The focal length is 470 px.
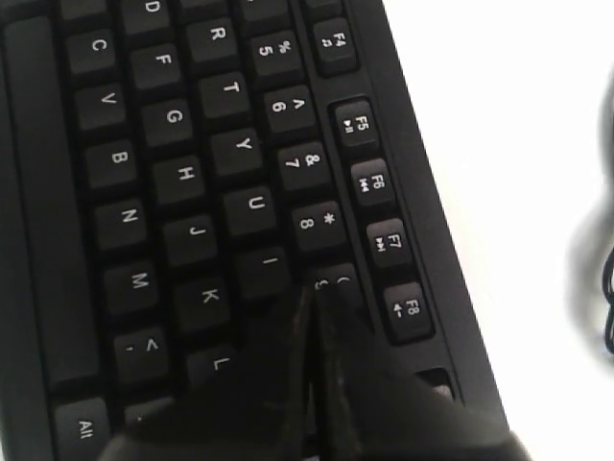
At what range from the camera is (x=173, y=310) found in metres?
0.137

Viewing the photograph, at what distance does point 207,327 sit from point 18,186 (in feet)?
0.240

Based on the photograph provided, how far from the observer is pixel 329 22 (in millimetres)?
151

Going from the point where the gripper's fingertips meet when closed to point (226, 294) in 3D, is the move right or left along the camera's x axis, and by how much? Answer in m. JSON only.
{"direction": "left", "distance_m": 0.025}

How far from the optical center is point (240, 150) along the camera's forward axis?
144mm

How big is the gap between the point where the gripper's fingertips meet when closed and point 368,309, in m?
0.024

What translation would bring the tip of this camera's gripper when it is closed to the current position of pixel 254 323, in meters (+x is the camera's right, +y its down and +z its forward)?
(-0.016, -0.001, 0.016)

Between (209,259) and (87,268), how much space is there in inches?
1.40

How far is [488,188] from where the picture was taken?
0.165 meters

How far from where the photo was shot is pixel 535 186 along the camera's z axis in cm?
16.6

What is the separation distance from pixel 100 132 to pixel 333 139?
0.235 ft

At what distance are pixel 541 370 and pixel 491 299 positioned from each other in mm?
27

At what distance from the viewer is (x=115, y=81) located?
149 mm

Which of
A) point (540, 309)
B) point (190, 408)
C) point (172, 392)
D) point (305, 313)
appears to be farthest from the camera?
point (540, 309)

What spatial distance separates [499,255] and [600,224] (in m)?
0.037

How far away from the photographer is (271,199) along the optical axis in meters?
0.141

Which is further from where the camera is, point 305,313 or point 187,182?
point 187,182

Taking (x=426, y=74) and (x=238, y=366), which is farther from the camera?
(x=426, y=74)

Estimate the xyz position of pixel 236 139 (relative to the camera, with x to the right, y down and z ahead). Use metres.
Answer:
(-0.021, -0.022, 0.145)

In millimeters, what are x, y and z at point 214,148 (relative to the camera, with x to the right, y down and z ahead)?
(-28, -19, 144)

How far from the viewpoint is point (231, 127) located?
0.147 m

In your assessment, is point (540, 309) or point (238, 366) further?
point (540, 309)

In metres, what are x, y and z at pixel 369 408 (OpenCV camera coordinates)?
(0.008, 0.026, 0.062)

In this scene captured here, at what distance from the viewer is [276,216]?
0.141 meters

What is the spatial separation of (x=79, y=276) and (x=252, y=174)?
5.8 cm

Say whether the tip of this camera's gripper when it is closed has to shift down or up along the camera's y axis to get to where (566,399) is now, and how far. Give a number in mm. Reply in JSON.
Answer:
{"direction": "down", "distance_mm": 27}

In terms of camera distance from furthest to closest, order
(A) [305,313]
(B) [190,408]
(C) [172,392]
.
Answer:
1. (C) [172,392]
2. (A) [305,313]
3. (B) [190,408]
